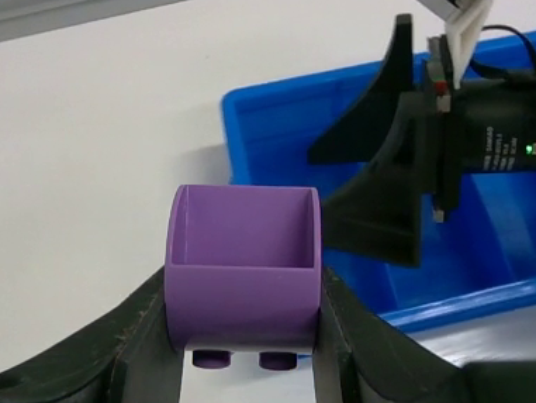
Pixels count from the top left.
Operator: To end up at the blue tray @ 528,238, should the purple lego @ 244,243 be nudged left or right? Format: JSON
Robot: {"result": "right"}
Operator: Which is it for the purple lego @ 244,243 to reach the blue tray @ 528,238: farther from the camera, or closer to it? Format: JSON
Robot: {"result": "farther"}
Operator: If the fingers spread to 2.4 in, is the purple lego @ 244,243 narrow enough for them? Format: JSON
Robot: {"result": true}
